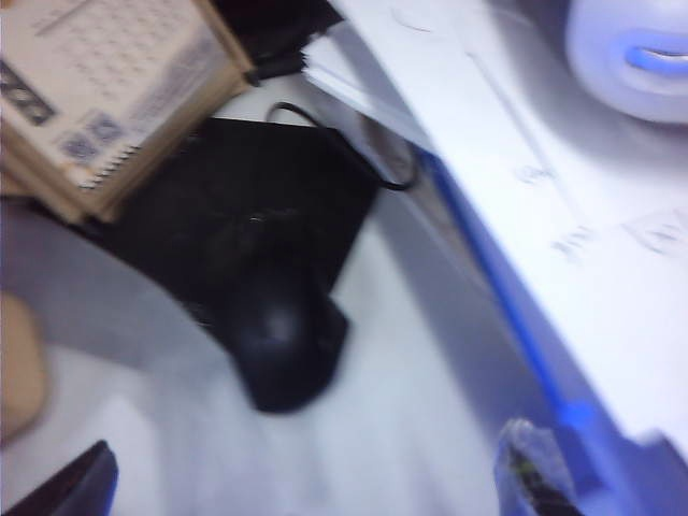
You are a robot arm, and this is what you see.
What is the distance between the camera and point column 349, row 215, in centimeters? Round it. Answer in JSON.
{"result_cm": 29}
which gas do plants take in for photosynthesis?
carbon dioxide
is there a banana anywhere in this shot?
No, there's no banana in view.
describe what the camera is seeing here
A blurry, tilted view of a cluttered desk with a black computer mouse, a dark mat, a spiral-bound desk calendar and a white sheet with faint markings on a blue-edged surface.
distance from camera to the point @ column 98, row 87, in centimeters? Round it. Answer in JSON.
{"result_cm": 33}
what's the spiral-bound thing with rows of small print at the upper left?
a desk calendar
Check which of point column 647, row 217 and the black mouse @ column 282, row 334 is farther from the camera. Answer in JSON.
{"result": "black mouse @ column 282, row 334"}
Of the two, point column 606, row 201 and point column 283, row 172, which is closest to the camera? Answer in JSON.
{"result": "point column 606, row 201"}
